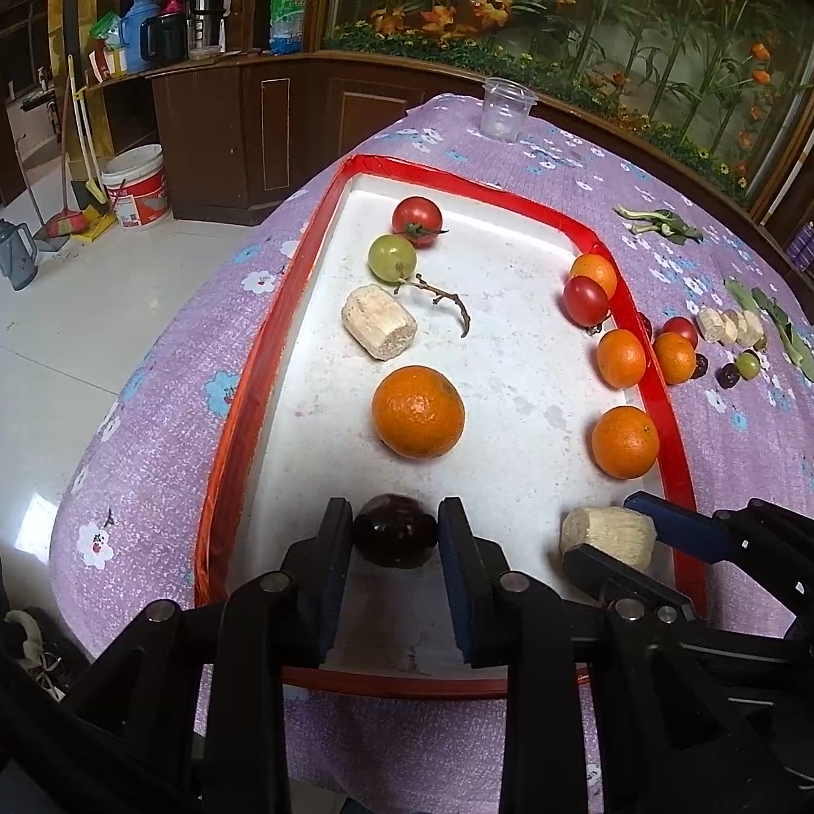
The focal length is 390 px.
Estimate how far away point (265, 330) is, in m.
0.138
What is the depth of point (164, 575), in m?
0.115
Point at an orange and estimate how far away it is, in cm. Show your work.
Pixel: (419, 414)
Opposite edges: (418, 365), (418, 458)
Size in the image = 458 − 365 = 93 px
Actual size ≈ 3.3 cm
Depth = focal length × actual size ÷ size in the image = 390 × 3.3 ÷ 93 = 13.8 cm
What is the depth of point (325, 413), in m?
0.159
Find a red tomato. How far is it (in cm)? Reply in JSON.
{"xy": [415, 216], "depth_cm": 20.6}
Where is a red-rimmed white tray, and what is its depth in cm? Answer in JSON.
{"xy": [297, 444], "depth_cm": 15.0}
